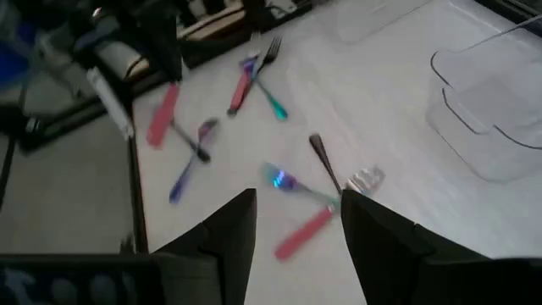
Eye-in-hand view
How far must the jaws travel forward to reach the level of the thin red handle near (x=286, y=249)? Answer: around 21.3cm
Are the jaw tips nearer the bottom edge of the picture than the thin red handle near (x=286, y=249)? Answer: no
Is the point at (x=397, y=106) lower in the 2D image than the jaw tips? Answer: no
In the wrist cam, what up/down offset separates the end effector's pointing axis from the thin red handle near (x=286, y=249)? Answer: 20.0cm down
